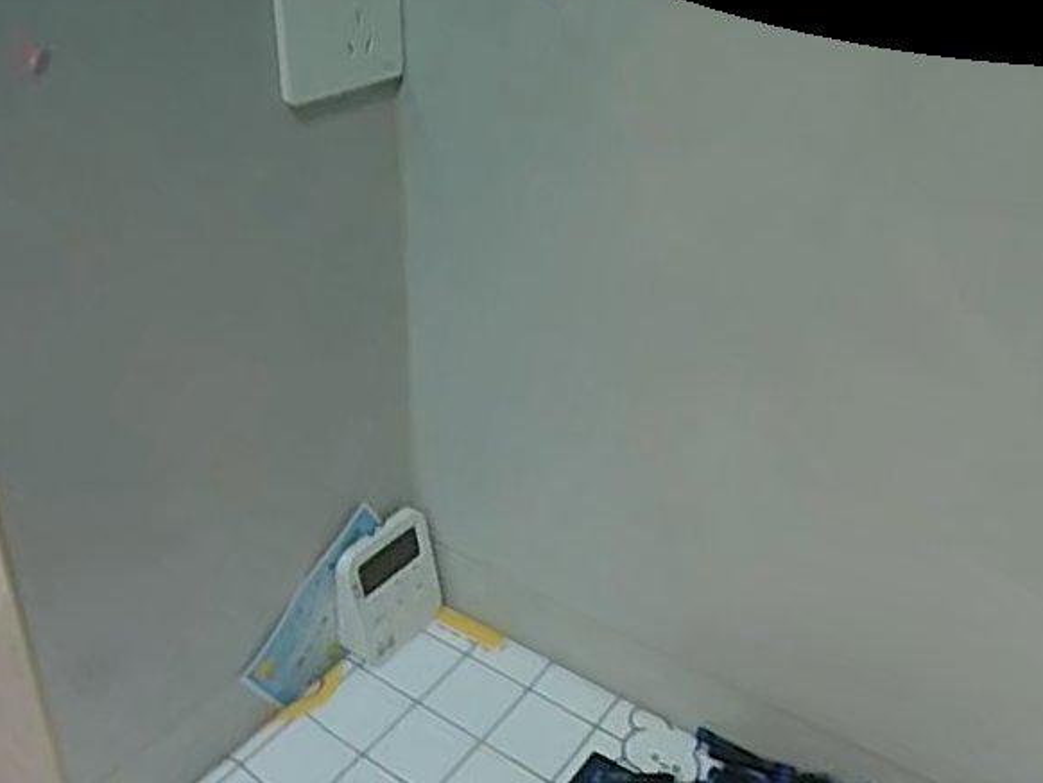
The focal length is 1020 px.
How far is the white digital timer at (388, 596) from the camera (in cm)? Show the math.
Edge pixels: (388, 516), (388, 657)
Physical span ≈ 9.0 cm
Apparent span = 657 − 516 = 141 px
Depth = focal length × physical span ÷ apparent span = 1020 × 9.0 ÷ 141 = 65.1 cm
